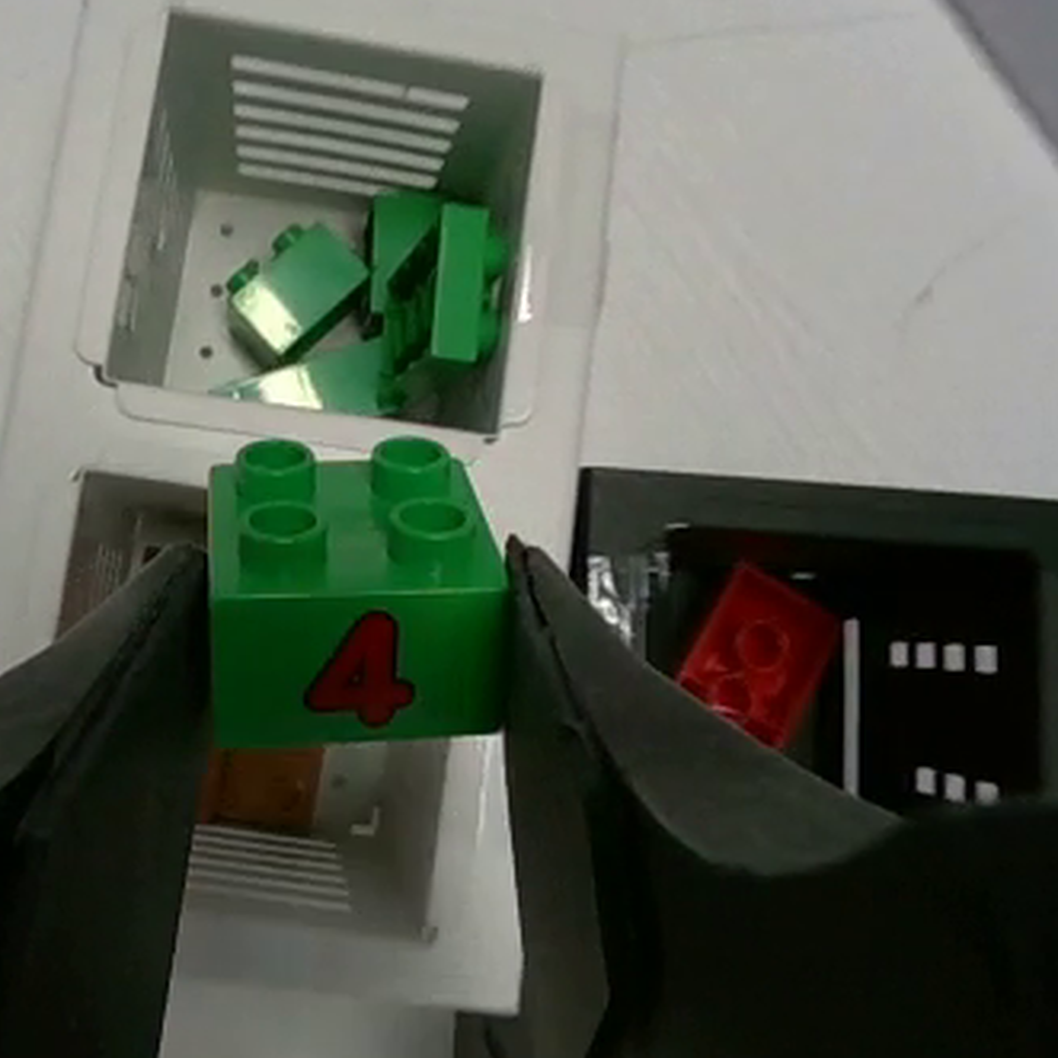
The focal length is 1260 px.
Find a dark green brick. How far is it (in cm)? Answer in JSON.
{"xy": [356, 589], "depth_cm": 12.5}
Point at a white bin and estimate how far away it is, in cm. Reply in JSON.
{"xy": [570, 225], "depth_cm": 24.6}
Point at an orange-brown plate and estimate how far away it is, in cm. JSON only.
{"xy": [270, 781], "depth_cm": 31.4}
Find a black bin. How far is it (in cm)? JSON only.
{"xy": [829, 500], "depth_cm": 24.2}
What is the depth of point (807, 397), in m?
0.381
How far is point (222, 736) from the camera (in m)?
0.129
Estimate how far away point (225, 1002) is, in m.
0.339
